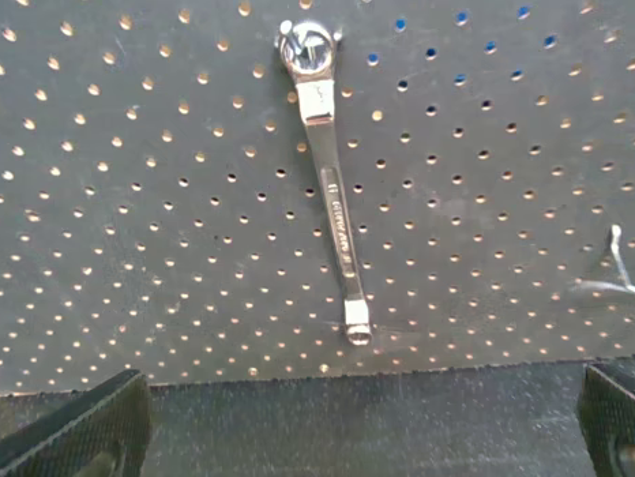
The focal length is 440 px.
- Must the jaws be moved left so they line up with the silver wrench at 327,177?
- yep
- Along the gripper's forward direction, how far do the fingertips have left to the silver wrench at 327,177?
- about 0.143 m
